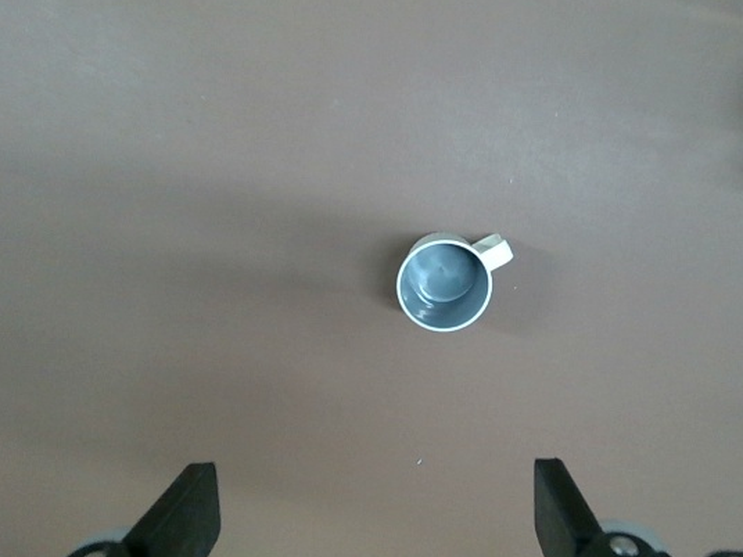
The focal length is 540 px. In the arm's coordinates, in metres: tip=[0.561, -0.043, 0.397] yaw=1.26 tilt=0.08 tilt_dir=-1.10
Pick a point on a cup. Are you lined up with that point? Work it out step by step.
Cup: at (445, 281)
Spot straight below the gripper: (421, 265)
Offset right in the image: about 0.024 m
Offset up in the image: about -0.016 m
Image right, in the arm's axes = (cos(yaw), sin(yaw)) = (cos(1.26), sin(1.26)) = (0.306, 0.952)
Image up, in the arm's axes = (-sin(yaw), cos(yaw)) = (-0.952, 0.306)
Move = offset right * image right + offset up * image up = 0.024 * (0.306, 0.952) + (-0.016) * (-0.952, 0.306) = (0.023, 0.018) m
Target = tip + move = (0.561, -0.043) + (0.023, 0.018) = (0.584, -0.025) m
Length of the move = sqrt(0.023^2 + 0.018^2) = 0.029 m
Lined up (within 0.02 m)? 0.029 >= 0.02, so no
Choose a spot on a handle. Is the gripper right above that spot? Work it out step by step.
Handle: at (495, 251)
Spot straight below the gripper: (421, 265)
Offset right in the image: about 0.067 m
Offset up in the image: about 0.024 m
Image right, in the arm's axes = (cos(yaw), sin(yaw)) = (cos(1.26), sin(1.26)) = (0.306, 0.952)
Image up, in the arm's axes = (-sin(yaw), cos(yaw)) = (-0.952, 0.306)
Move = offset right * image right + offset up * image up = 0.067 * (0.306, 0.952) + 0.024 * (-0.952, 0.306) = (-0.002, 0.071) m
Target = tip + move = (0.561, -0.043) + (-0.002, 0.071) = (0.559, 0.028) m
Length of the move = sqrt((-0.002)^2 + 0.071^2) = 0.071 m
Lined up (within 0.02 m)? 0.071 >= 0.02, so no
